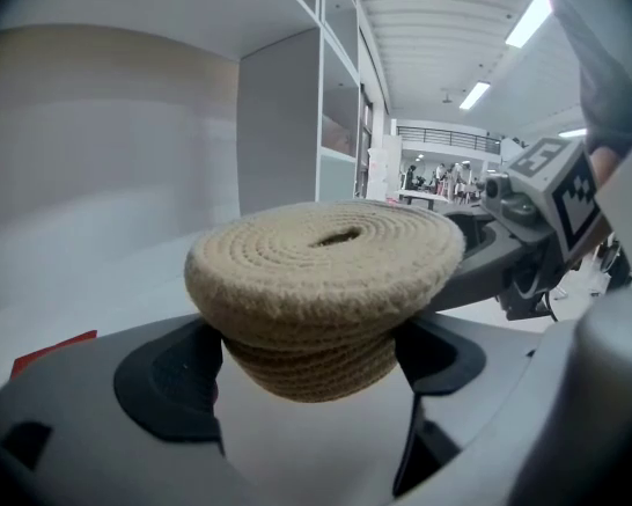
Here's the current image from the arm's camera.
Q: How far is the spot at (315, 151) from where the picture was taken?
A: 279 millimetres
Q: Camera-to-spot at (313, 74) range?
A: 218 millimetres
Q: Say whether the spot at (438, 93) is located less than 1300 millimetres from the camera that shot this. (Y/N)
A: N
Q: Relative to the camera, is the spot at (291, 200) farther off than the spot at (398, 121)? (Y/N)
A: N
